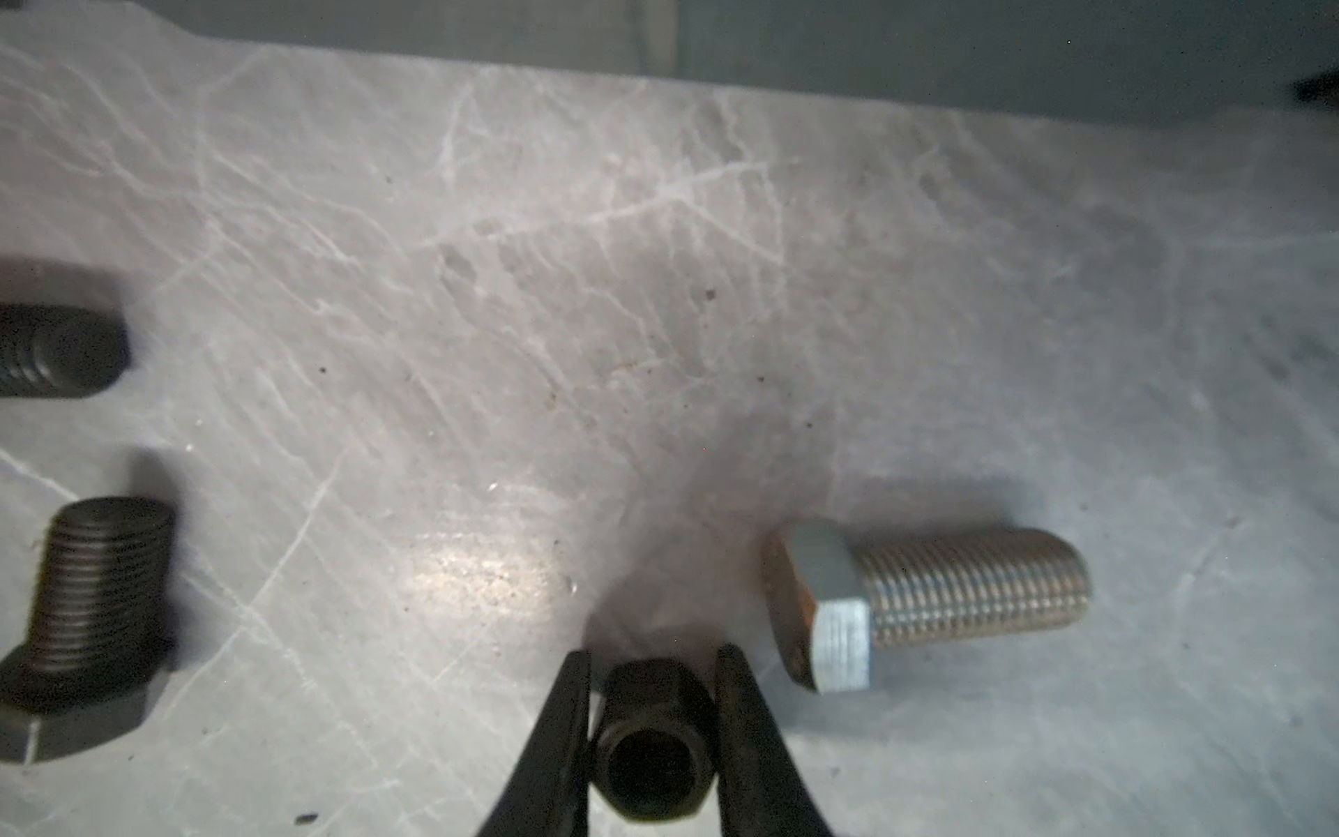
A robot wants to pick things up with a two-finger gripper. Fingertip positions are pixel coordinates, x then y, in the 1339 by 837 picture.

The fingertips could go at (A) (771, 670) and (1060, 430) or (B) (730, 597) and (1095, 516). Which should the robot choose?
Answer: B

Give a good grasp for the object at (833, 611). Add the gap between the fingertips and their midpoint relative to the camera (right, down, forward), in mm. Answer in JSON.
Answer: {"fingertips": [[897, 460], [918, 667]], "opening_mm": 38, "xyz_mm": [46, 28, 85]}

